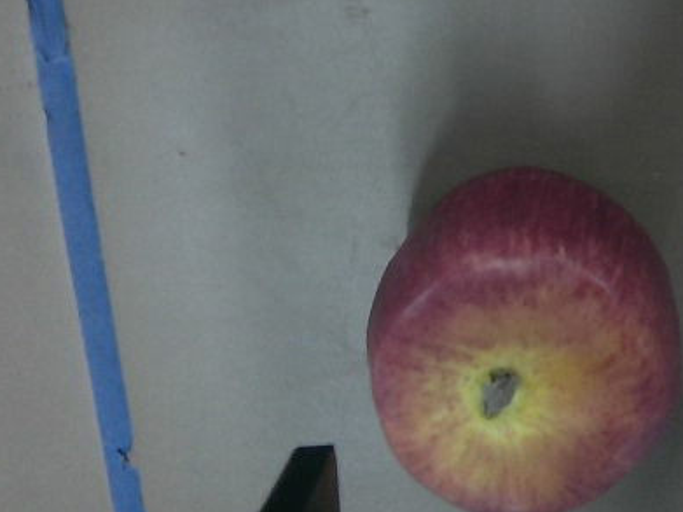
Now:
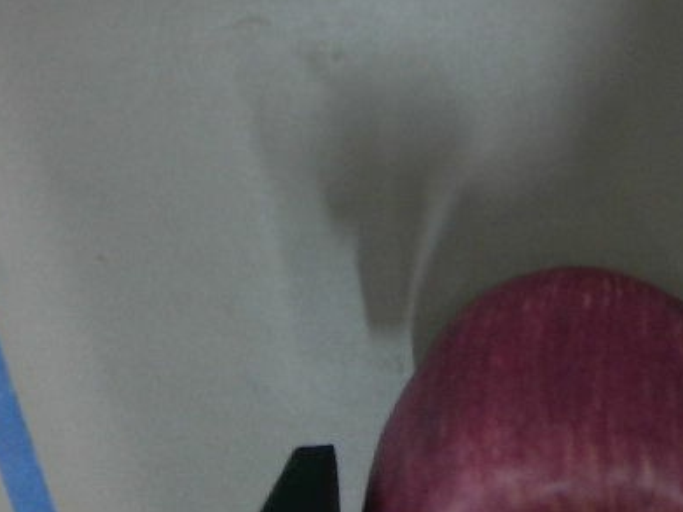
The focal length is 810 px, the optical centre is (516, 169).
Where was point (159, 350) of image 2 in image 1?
[219, 229]
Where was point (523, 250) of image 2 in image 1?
[491, 158]
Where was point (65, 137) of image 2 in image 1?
[168, 61]
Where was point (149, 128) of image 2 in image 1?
[230, 57]
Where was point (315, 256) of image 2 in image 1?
[341, 157]
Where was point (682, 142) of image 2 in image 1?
[604, 81]
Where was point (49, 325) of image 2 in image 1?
[138, 207]
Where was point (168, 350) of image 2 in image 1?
[225, 229]
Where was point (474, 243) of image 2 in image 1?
[456, 152]
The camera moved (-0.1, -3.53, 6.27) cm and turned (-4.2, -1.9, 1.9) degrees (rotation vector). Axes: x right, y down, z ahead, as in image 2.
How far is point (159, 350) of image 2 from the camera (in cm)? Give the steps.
Same point in image 1: (219, 229)
Lens distortion: small
With the camera's turn undone = (219, 229) rotated by (4.2, 1.9, -1.9) degrees = (251, 178)
Shift in y = 178 − 350 = -172 px
Pixels from centre = 178 − 169 = 9 px
Depth = (focal length × move down − pixels from centre × move ahead) ÷ shift = (810 × (-3.53) − 9 × 6.27) ÷ (-172) = (-2859.3 − 56.43) ÷ (-172) = -2915.73 ÷ (-172) = 17.0 cm
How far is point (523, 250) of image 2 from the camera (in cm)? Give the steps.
Same point in image 1: (491, 158)
Lens distortion: small
With the camera's turn undone = (491, 158) rotated by (4.2, 1.9, -1.9) degrees = (516, 99)
Shift in y = 99 − 250 = -151 px
Pixels from centre = 99 − 169 = -70 px
Depth = (focal length × move down − pixels from centre × move ahead) ÷ shift = (810 × (-3.53) − (-70) × 6.27) ÷ (-151) = (-2859.3 − (-438.9)) ÷ (-151) = -2420.4 ÷ (-151) = 16.0 cm
